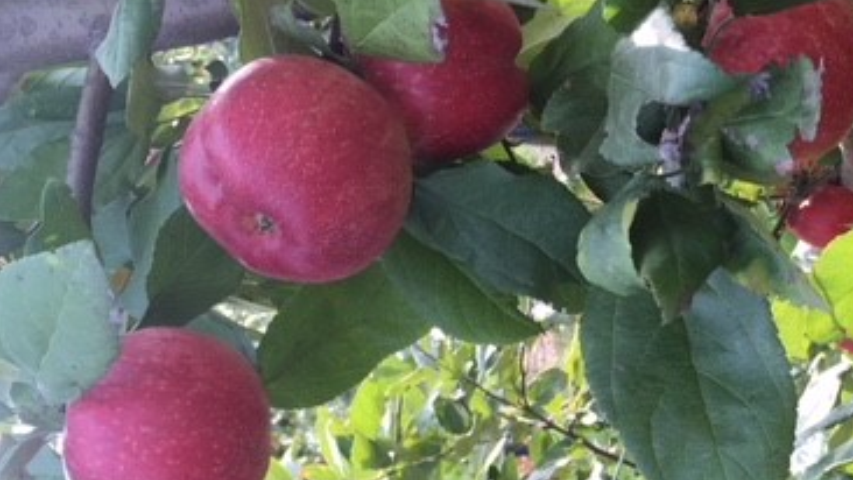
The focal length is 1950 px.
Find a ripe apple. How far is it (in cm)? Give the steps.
Location: (299, 168)
Opposite edges: (201, 110), (397, 231)
Size in pixels = sqrt((397 - 201)^2 + (231 - 110)^2) = 230 px
Real size: about 7.2 cm
Depth = focal length * real size / size in pixels = 1950 * 7.2 / 230 = 61.0 cm
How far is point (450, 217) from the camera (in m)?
0.648
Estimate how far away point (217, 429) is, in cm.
65.6
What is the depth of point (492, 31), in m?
0.633
